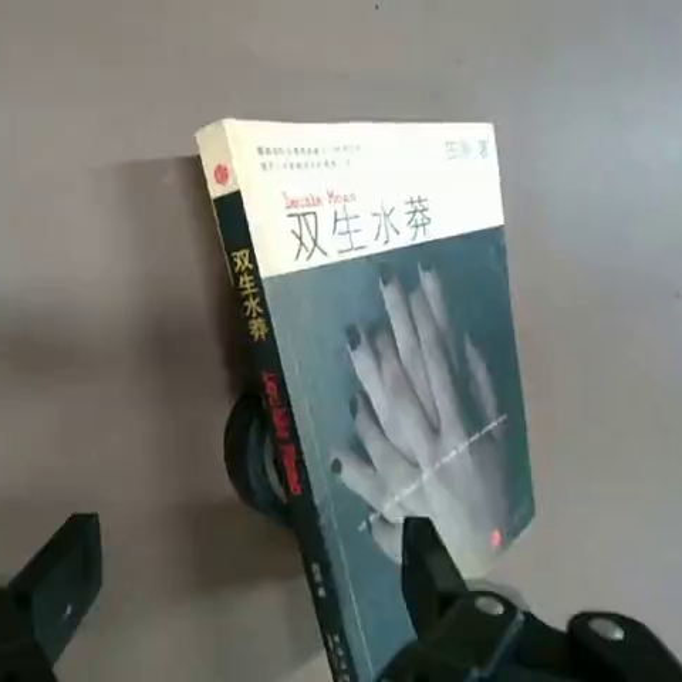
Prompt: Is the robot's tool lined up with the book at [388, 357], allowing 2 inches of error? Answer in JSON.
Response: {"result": false}

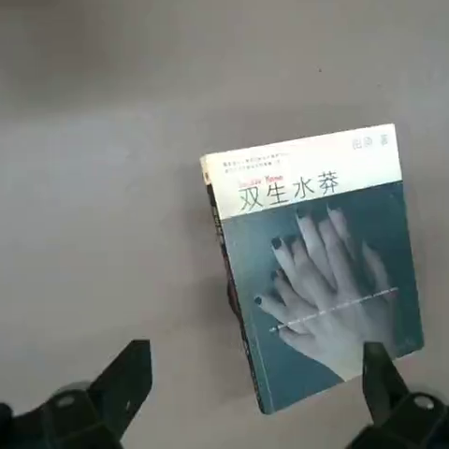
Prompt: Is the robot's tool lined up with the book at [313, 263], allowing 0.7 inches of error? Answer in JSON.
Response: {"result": false}

